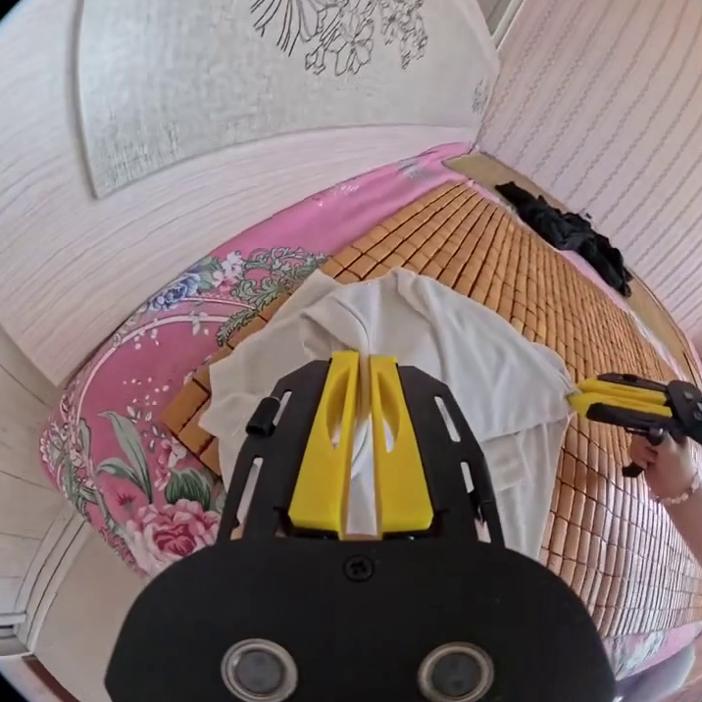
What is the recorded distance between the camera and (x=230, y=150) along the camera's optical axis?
231 mm

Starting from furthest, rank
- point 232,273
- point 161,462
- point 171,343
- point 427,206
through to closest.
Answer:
point 427,206
point 232,273
point 171,343
point 161,462

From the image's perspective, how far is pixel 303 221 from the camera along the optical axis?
37.8cm

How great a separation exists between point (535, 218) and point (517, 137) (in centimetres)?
115.3

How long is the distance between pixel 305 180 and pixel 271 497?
0.436 meters

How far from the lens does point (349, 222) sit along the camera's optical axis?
0.411 m

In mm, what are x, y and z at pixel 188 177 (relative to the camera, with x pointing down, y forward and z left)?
(-166, 212, 161)

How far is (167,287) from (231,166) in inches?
5.82

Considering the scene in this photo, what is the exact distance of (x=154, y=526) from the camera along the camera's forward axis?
0.501ft

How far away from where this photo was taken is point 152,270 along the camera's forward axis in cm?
23.7

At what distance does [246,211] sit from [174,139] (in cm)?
14.5

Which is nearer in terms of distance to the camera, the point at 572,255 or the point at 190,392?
the point at 190,392

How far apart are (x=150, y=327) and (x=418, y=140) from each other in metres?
0.817

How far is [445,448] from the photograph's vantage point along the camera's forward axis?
75 millimetres

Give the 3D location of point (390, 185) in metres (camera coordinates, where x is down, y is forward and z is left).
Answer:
(-0.361, 0.536, -0.082)

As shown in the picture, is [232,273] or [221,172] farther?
[232,273]

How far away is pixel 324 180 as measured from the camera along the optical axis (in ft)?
1.364

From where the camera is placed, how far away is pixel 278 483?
68 mm

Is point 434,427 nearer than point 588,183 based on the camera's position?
Yes

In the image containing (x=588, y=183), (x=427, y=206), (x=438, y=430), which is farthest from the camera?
(x=588, y=183)

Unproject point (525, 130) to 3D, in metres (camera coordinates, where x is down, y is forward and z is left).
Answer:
(-1.407, 1.180, -1.070)

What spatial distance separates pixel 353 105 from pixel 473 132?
138.9 centimetres

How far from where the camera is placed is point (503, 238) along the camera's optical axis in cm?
55.9
